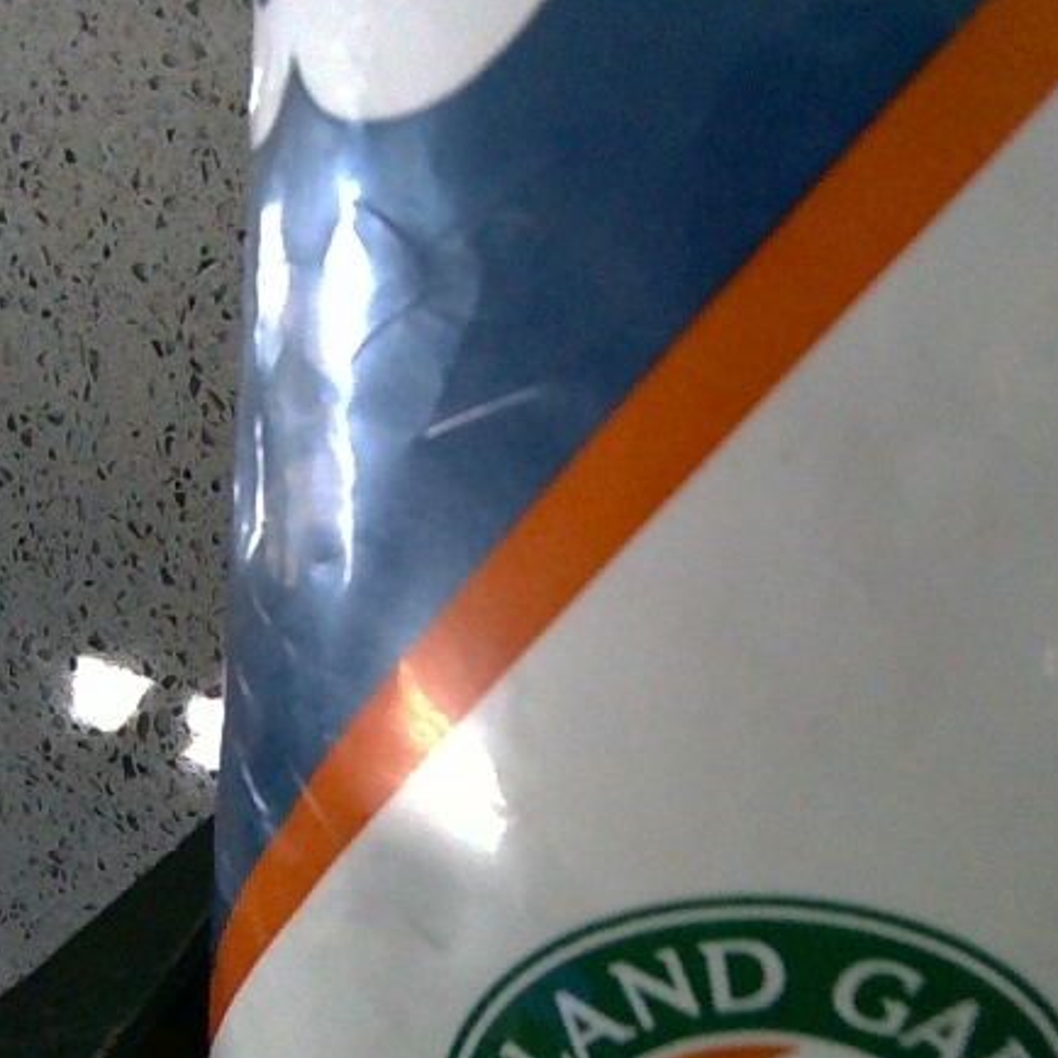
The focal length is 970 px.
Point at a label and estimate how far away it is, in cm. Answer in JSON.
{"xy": [737, 1012], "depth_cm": 5.6}
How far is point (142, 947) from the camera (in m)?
0.067
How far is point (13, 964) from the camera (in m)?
0.164
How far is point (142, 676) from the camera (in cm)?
14.3
